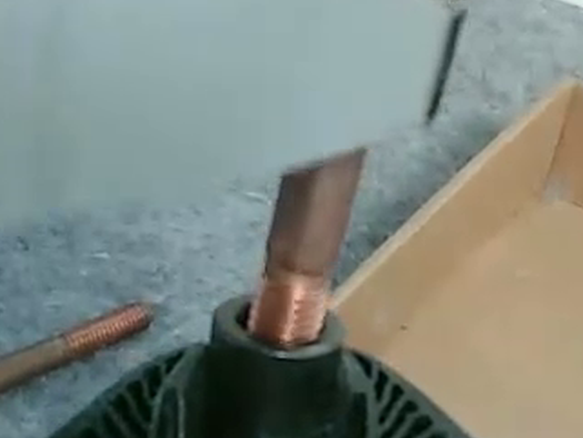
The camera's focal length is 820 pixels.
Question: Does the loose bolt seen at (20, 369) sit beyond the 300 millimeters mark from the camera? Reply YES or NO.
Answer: NO

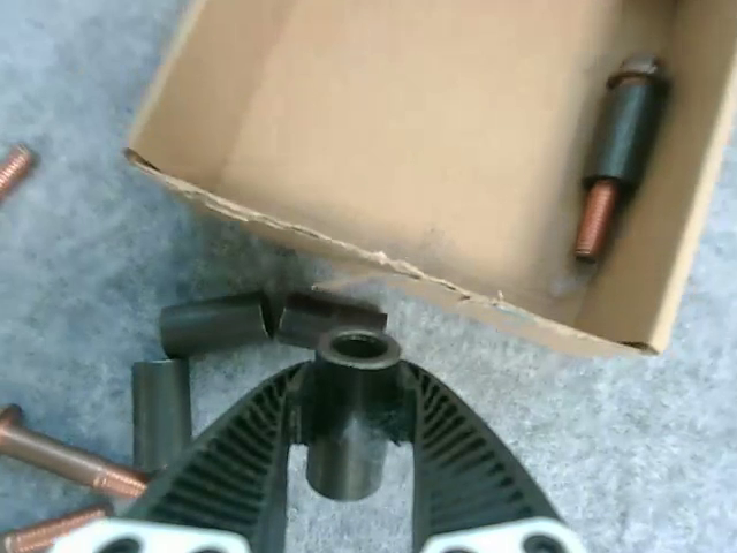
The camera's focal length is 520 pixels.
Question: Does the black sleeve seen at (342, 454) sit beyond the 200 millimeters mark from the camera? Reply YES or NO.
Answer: NO

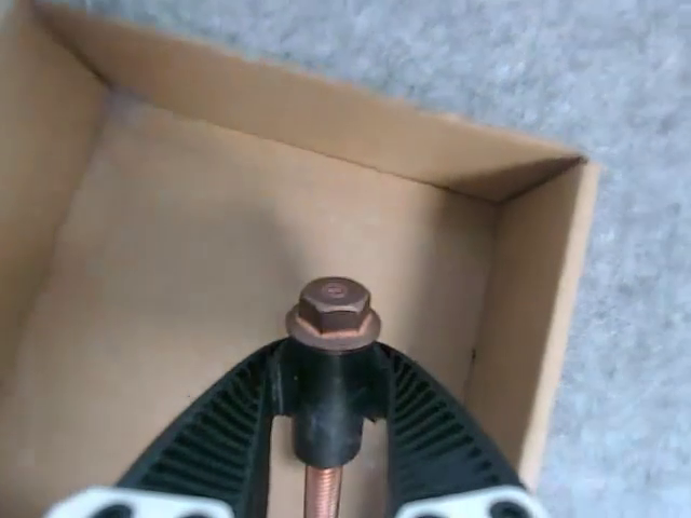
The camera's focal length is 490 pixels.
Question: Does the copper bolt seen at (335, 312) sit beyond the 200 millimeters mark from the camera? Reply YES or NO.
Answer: NO

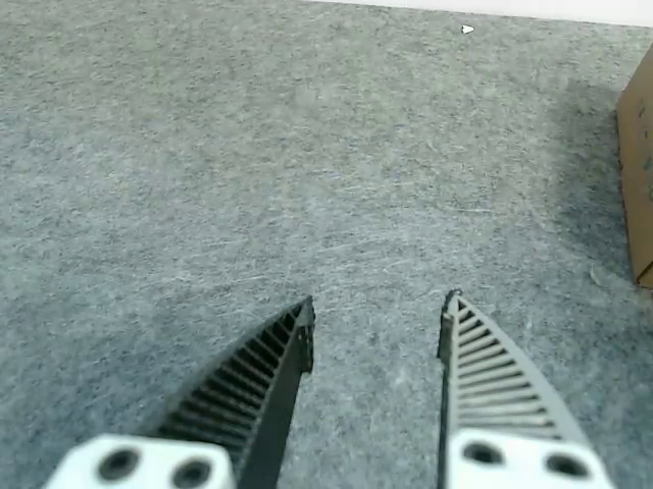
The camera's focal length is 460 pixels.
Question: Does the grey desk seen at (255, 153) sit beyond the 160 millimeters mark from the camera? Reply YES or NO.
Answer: YES

